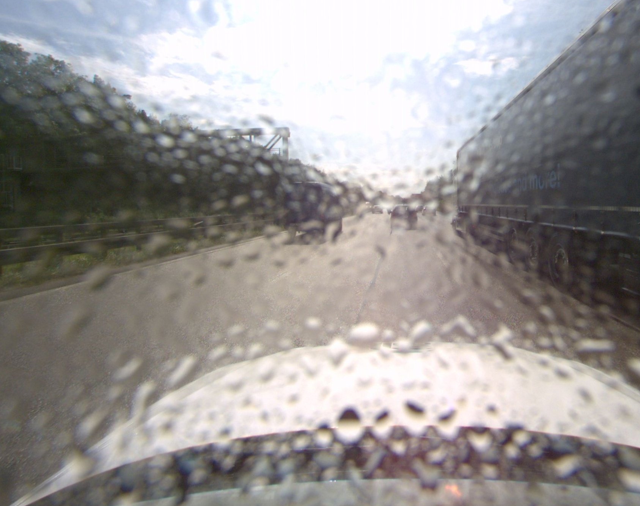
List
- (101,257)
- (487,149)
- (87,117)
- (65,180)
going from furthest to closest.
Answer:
(65,180) → (87,117) → (101,257) → (487,149)

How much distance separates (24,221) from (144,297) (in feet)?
121

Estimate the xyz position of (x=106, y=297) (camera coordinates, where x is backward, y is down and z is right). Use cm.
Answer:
(-732, 69, -350)

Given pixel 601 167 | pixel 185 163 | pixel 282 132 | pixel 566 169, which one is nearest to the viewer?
pixel 601 167

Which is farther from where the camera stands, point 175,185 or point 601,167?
point 175,185

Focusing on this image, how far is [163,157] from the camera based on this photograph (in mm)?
33726

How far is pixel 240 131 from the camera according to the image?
31046 millimetres

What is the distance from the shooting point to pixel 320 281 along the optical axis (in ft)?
25.8

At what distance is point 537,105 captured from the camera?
6.10m

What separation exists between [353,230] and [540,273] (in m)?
16.5

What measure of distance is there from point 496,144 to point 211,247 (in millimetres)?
11179

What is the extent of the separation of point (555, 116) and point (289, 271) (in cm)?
651

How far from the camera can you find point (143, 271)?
10.0 metres

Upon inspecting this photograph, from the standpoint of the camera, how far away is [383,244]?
14314 millimetres

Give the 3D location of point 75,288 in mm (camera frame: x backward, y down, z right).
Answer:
(-8384, 598, -4540)

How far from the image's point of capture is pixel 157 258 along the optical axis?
12.5 m

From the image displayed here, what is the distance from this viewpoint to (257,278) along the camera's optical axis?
8.63m

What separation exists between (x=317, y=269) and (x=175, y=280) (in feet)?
9.89

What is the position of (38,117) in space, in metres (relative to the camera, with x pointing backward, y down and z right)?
(-36.23, -11.80, -23.67)

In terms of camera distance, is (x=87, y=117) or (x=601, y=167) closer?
(x=601, y=167)

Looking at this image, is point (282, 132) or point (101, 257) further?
point (282, 132)

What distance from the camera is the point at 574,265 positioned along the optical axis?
5.26 m

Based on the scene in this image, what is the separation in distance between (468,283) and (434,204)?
4330 centimetres
